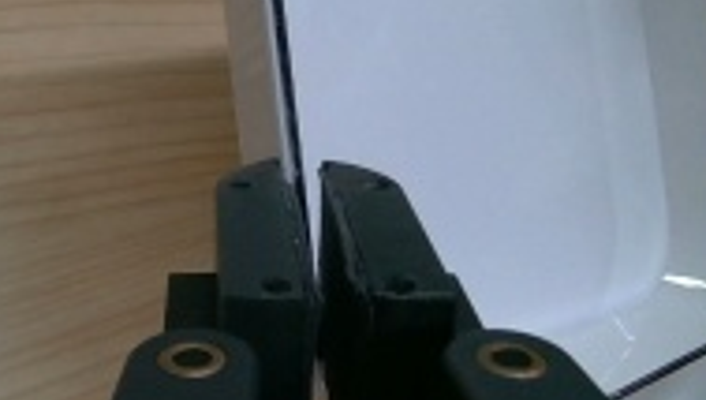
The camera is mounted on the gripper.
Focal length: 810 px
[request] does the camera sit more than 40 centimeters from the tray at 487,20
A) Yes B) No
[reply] B
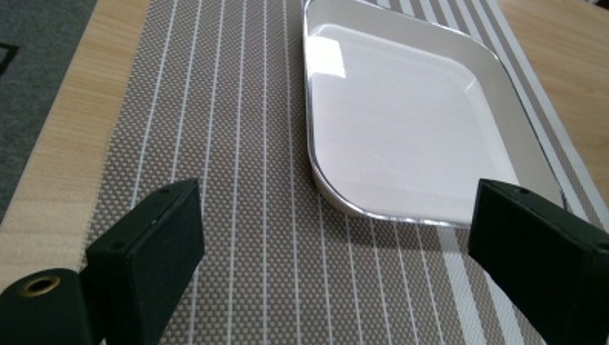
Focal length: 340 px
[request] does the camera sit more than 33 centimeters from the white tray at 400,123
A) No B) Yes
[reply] A
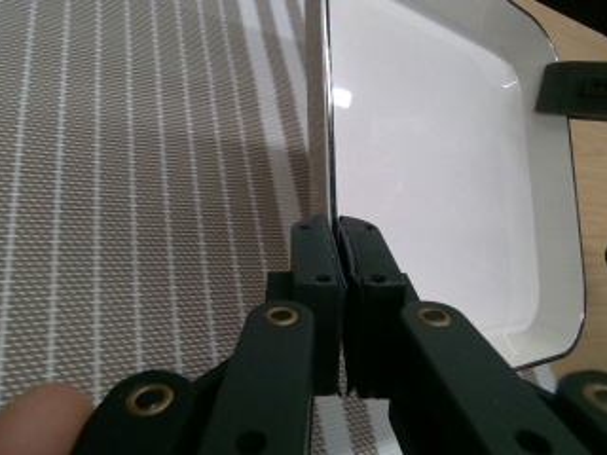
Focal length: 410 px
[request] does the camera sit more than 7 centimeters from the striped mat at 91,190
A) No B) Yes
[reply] B
